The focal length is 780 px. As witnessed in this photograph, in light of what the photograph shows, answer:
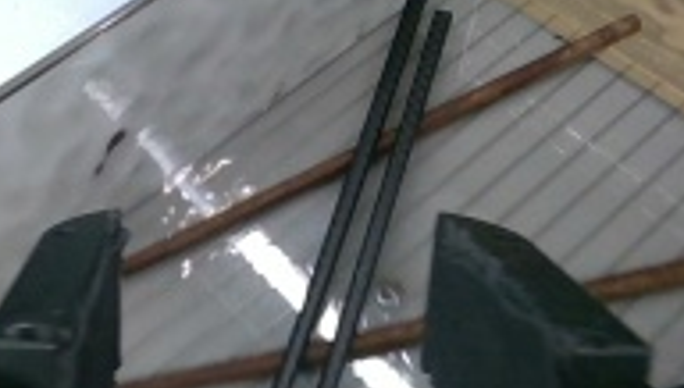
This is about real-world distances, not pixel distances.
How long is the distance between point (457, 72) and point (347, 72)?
0.119 ft

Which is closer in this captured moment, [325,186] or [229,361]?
[229,361]

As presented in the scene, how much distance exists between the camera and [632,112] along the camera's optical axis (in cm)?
26.4

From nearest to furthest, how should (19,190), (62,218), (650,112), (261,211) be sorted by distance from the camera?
(19,190), (62,218), (261,211), (650,112)

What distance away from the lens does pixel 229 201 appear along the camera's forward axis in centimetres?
24.0

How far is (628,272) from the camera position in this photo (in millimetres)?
232

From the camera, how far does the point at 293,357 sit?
0.684ft

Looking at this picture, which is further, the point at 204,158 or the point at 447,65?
the point at 447,65

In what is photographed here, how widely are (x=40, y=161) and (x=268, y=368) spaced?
0.08 m

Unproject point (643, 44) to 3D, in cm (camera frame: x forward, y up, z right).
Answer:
(27.3, 4.8, 9.5)

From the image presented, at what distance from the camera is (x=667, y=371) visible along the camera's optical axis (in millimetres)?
220

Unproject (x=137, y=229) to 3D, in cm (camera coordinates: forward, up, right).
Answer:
(23.4, -1.1, -6.4)

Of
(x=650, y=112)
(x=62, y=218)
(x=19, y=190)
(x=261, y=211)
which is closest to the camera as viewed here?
(x=19, y=190)

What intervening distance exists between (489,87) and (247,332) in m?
0.11

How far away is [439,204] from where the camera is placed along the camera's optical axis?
24.4 cm

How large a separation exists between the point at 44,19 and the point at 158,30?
0.11 meters

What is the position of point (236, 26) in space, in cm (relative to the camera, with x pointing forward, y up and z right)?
(22.1, 4.8, -3.0)

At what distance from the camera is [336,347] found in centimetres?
21.0

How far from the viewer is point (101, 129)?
0.21m

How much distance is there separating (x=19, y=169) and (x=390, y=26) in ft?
0.47

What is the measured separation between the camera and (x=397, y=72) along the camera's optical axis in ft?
0.85

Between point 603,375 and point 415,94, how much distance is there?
0.19 m
